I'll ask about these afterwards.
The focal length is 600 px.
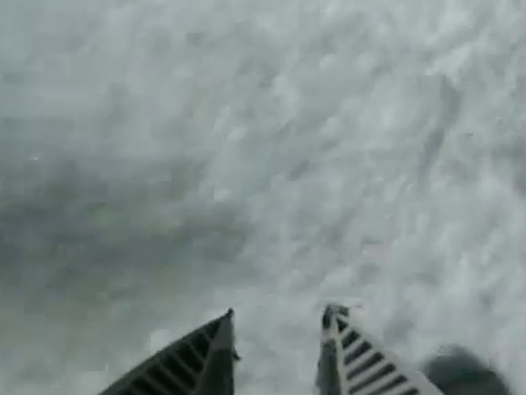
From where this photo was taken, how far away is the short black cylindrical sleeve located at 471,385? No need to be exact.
153 mm
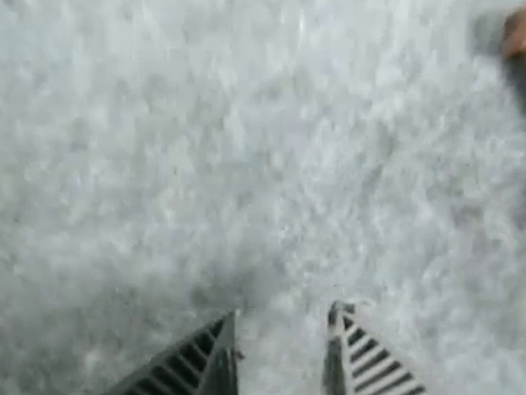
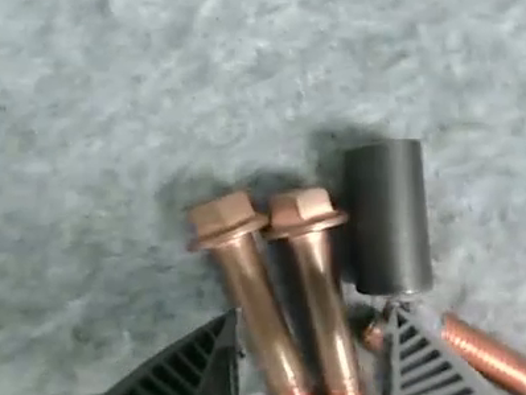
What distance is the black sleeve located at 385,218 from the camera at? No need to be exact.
130 mm
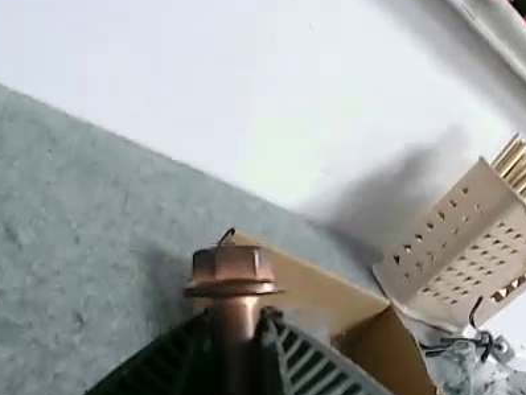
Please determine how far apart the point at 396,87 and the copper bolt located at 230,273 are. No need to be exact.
491 mm
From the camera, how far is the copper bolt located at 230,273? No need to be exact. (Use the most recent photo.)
110 mm
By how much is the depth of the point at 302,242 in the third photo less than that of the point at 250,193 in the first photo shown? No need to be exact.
42 mm
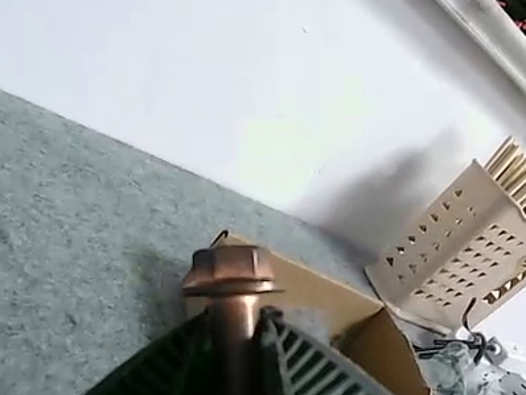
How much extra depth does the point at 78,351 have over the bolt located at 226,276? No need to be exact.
162 mm
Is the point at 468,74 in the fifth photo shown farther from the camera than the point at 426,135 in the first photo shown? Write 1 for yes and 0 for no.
1
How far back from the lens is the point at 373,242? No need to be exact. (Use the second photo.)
167 mm
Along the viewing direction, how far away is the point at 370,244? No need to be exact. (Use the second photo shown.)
167 mm
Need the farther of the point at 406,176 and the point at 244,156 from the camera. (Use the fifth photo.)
The point at 406,176
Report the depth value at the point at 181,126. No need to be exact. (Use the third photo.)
143 mm
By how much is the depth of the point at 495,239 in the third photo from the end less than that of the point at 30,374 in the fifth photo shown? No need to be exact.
102 mm
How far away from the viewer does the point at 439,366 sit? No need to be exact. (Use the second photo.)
155 mm
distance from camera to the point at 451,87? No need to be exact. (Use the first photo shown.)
170 mm
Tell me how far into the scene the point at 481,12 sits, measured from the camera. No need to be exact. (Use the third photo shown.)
145 mm
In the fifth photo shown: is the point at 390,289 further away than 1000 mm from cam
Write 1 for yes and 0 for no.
0
